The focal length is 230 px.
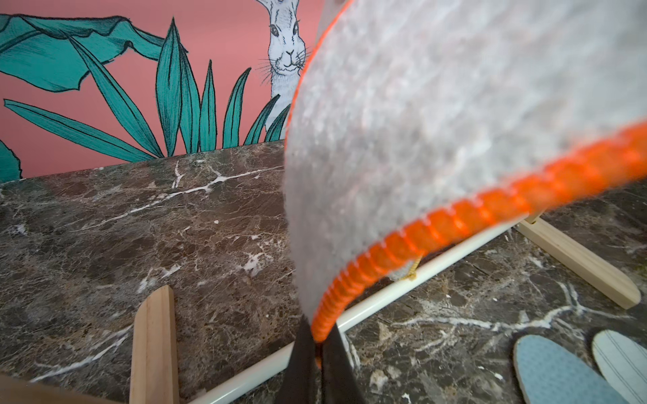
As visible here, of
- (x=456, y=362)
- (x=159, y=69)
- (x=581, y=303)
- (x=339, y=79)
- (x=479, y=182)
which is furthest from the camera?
(x=159, y=69)

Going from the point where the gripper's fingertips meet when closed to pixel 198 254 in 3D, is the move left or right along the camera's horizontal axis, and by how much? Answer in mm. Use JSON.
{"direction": "left", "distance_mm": 142}

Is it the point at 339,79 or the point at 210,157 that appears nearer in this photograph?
the point at 339,79

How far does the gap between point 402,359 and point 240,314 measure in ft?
0.507

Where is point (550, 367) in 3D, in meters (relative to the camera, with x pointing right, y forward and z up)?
(0.193, 0.189, -0.134)

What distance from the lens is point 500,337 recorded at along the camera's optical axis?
20.9cm

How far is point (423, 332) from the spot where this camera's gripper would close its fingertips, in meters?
0.167

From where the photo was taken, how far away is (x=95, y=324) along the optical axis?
0.219m

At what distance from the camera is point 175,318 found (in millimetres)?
222

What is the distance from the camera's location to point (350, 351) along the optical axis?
0.201 meters

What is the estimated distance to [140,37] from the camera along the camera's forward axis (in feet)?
1.073

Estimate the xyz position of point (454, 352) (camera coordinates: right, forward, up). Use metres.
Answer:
(0.121, 0.200, -0.130)

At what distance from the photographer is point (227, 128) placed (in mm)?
441

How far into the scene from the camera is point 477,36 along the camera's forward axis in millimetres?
44

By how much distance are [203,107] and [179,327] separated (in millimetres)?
334

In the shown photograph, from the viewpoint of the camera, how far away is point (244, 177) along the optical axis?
366 mm

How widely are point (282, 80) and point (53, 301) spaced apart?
408 millimetres

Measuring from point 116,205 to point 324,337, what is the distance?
1.265ft

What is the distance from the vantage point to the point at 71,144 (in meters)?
0.385

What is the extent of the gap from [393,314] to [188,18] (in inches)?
17.72

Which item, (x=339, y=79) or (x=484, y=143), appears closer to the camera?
(x=484, y=143)

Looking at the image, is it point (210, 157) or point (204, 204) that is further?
point (210, 157)

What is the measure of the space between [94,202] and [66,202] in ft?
0.129

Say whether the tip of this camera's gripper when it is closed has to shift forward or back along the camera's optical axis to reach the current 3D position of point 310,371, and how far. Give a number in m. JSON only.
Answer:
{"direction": "back", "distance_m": 0.030}

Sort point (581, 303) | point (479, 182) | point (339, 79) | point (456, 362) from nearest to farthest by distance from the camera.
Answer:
point (479, 182), point (339, 79), point (456, 362), point (581, 303)

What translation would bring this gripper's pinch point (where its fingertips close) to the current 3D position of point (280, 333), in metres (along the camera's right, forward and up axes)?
(-0.035, 0.117, -0.070)

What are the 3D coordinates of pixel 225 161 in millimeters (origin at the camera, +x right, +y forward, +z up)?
(-160, 395, 56)
